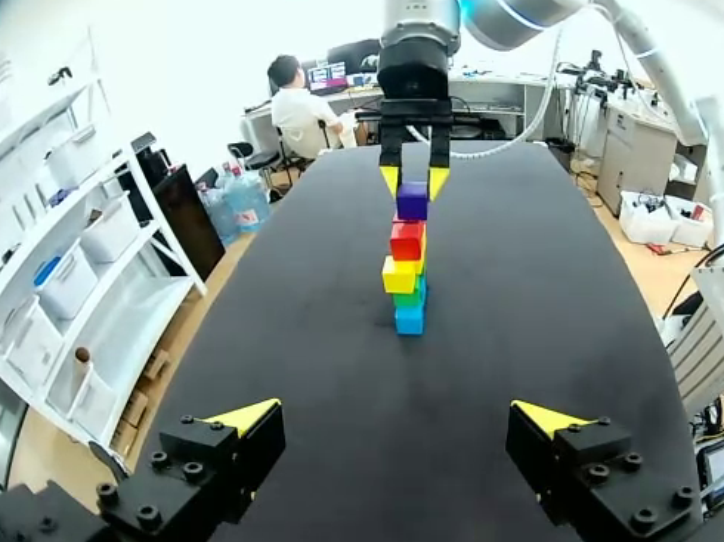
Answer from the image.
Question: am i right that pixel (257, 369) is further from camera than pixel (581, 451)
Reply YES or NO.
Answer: YES

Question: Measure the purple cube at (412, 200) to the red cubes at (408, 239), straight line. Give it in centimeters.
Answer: 4.2

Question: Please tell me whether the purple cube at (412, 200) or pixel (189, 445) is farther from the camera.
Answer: purple cube at (412, 200)

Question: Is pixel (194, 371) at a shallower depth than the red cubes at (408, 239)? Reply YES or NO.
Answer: NO

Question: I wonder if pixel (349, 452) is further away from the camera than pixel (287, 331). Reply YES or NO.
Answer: NO

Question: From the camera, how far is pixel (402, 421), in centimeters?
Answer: 28.6

